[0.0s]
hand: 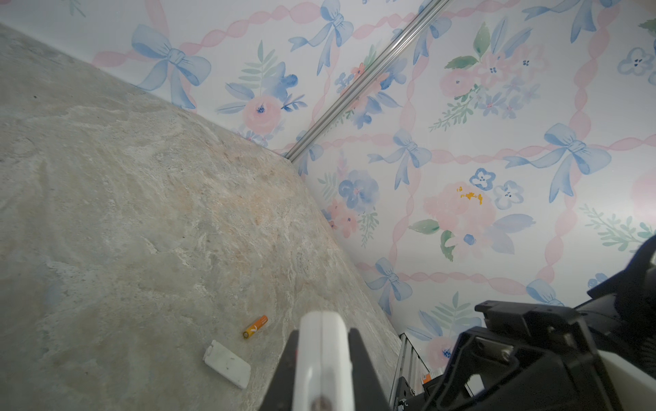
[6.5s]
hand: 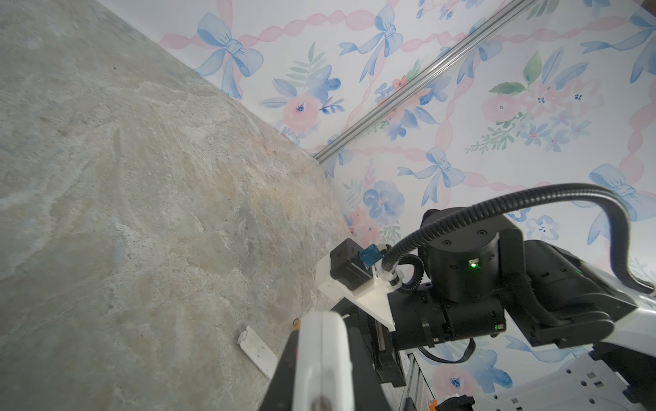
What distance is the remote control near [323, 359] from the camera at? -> Looks like 6.9 centimetres.
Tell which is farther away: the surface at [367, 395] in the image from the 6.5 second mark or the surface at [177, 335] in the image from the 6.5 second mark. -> It's the surface at [177, 335] in the image from the 6.5 second mark.
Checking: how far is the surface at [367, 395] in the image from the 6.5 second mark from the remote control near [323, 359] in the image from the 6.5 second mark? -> I'd say 1.5 centimetres.
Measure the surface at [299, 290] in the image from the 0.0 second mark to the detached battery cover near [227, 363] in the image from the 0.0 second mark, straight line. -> 20.7 centimetres or so.
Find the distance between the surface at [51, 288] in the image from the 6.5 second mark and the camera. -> About 15.5 centimetres.
